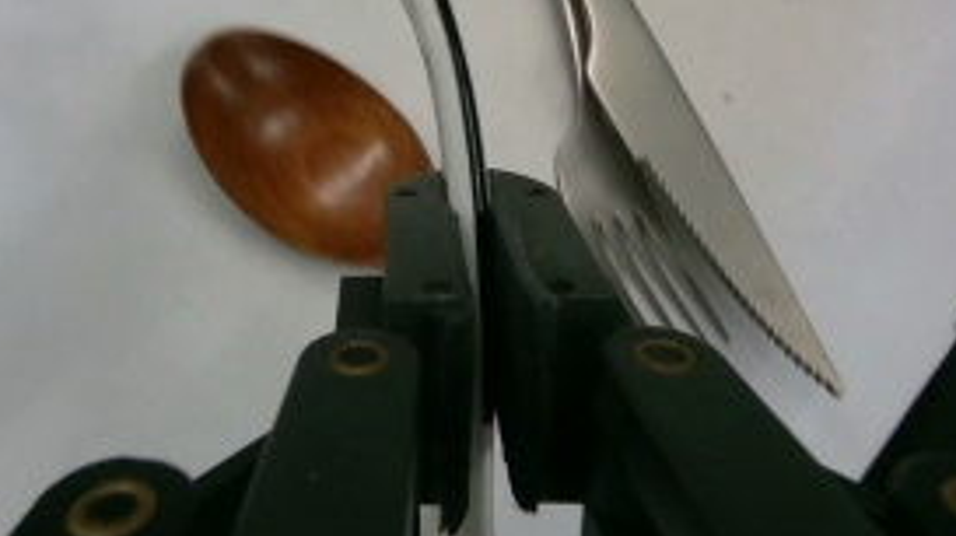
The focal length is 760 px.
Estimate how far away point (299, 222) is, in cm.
16.7
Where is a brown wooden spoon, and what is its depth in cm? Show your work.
Pixel: (306, 141)
Endpoints: (253, 217), (334, 65)
Span in pixels = sqrt((334 - 253)**2 + (217 - 65)**2) = 172 px
True span ~ 3.9 cm
Distance = focal length * true span / span in pixels = 760 * 3.9 / 172 = 17.2 cm
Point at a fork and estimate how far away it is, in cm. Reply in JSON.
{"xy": [621, 208], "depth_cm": 19.2}
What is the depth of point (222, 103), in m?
0.163
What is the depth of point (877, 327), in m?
0.204
